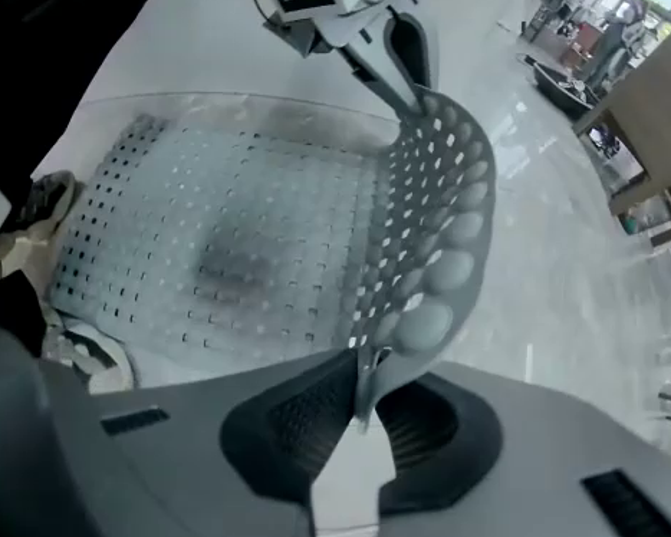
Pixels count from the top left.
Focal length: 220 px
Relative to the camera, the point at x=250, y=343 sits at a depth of 25cm.
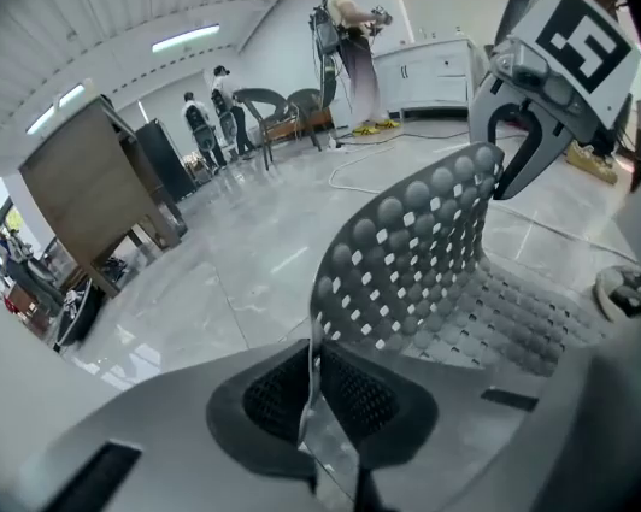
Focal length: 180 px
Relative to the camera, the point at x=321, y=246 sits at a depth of 40cm.
